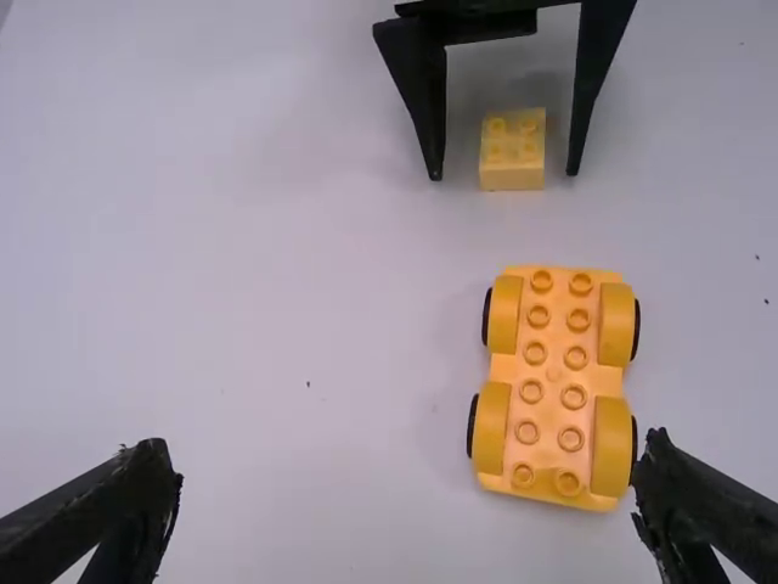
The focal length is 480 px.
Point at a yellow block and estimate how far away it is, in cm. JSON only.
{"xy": [512, 164], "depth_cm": 23.3}
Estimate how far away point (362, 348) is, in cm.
23.4
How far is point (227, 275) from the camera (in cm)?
27.2
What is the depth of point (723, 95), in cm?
23.8
